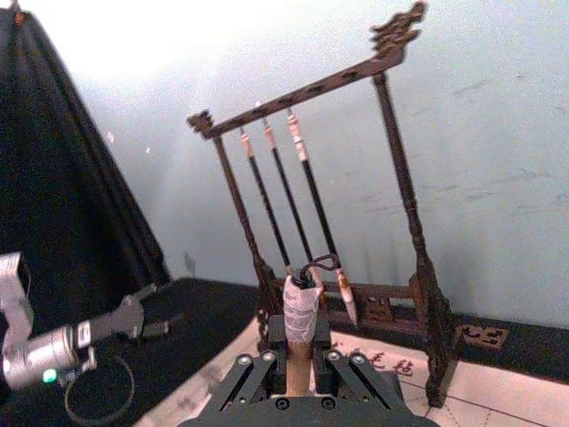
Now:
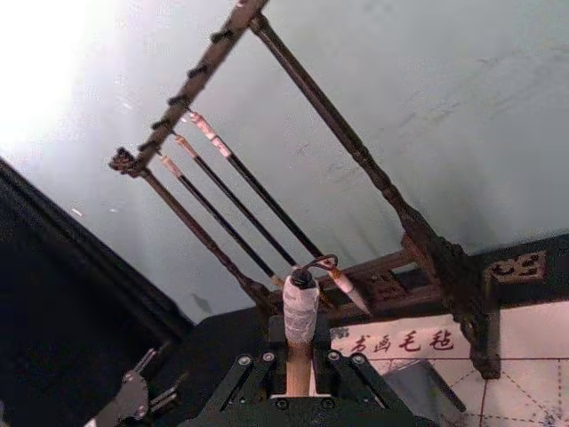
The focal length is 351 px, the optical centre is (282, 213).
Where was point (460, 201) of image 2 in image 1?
[459, 267]
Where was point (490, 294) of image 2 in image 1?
[456, 346]
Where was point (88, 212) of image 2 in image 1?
[122, 142]
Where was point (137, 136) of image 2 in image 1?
[207, 100]
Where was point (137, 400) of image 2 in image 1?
[132, 321]
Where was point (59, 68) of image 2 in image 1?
[165, 15]
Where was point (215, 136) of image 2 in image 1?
[301, 140]
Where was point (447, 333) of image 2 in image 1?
[410, 363]
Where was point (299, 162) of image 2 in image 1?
[342, 182]
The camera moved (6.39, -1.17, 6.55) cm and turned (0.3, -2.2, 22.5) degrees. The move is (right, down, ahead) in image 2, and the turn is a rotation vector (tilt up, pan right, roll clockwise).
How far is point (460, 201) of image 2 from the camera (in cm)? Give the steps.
Match in image 1: (459, 267)
Lens distortion: small
Without the rotation = (459, 267) rotated by (-0.3, 2.2, -22.5) degrees = (484, 194)
Parallax in x = 484 - 460 = 24 px
Pixels from centre = 484 - 282 = 202 px
Depth = (focal length * move right - pixels from centre * move ahead) / parallax = (351 * 6.39 - 202 * 6.55) / 24 = (2242.89 - 1323.1) / 24 = 919.79 / 24 = 38.3 cm
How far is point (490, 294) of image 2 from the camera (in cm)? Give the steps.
Match in image 1: (456, 346)
Lens distortion: small
Without the rotation = (456, 346) rotated by (-0.3, 2.2, -22.5) degrees = (512, 270)
Parallax in y = 270 - 294 = -24 px
Pixels from centre = 270 - 213 = 57 px
Depth = (focal length * move down - pixels from centre * move ahead) / parallax = (351 * (-1.17) - 57 * 6.55) / (-24) = (-410.67 - 373.35) / (-24) = -784.02 / (-24) = 32.7 cm
